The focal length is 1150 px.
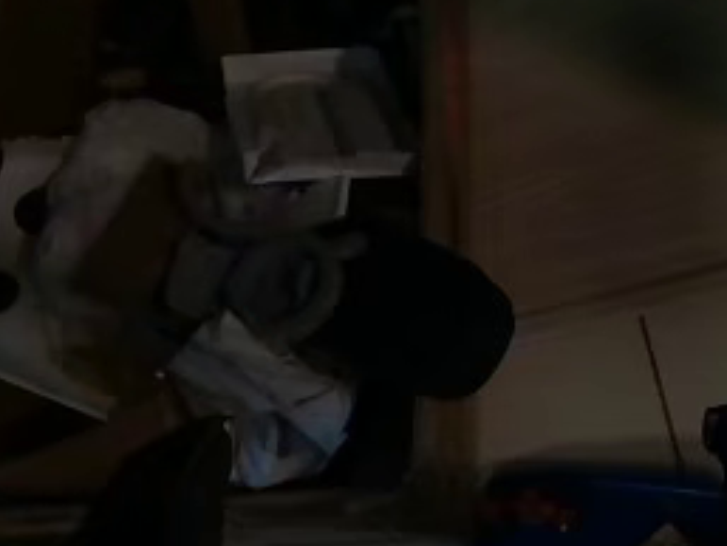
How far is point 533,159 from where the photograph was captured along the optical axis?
0.839 metres

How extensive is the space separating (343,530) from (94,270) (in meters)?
0.204

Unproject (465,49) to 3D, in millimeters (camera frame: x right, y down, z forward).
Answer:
(76, -169, 874)

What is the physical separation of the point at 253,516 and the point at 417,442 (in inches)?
4.42

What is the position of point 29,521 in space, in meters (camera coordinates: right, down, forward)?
(-0.186, 0.138, 0.645)

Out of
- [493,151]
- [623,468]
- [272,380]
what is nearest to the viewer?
[272,380]

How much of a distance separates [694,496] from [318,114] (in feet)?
1.075

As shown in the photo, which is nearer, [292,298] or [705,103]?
[292,298]

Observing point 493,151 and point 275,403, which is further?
point 493,151

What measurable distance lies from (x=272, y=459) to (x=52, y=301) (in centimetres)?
17.6

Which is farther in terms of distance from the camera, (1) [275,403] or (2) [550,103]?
(2) [550,103]

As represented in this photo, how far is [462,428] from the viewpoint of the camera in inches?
27.88

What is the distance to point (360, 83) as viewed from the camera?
30.23 inches

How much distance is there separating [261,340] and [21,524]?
0.580 feet

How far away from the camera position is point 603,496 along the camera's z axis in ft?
2.304

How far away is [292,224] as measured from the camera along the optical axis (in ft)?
2.148

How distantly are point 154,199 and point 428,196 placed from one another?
0.541ft

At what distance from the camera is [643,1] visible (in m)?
0.865

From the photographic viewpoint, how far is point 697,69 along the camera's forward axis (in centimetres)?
83.2

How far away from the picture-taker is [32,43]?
825 mm

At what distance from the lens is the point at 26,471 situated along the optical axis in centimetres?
66.6

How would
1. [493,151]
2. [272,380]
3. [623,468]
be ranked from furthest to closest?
[493,151], [623,468], [272,380]

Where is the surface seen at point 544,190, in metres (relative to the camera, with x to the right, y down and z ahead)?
(0.129, -0.059, 0.826)
